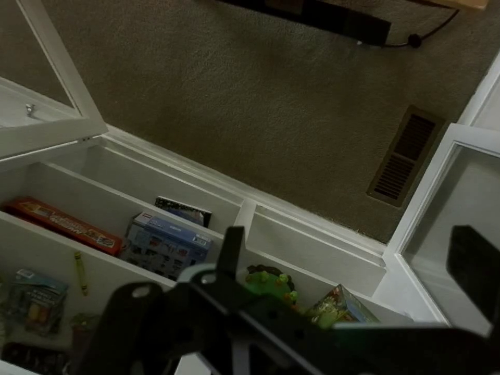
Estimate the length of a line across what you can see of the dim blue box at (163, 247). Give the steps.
Physical size ~ 18.8 cm
Edges: (127, 233), (200, 262)
Apparent size = sqrt((200 - 127)**2 + (262 - 233)**2) = 79 px
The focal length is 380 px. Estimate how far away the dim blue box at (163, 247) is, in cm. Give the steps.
Depth = focal length * physical size / apparent size = 380 * 18.8 / 79 = 90.4 cm
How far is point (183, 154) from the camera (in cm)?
134.7
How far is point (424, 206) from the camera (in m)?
1.19
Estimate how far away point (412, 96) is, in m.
1.22
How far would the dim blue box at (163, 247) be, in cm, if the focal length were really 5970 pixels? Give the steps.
Depth = focal length * physical size / apparent size = 5970 * 18.8 / 79 = 1420.7 cm
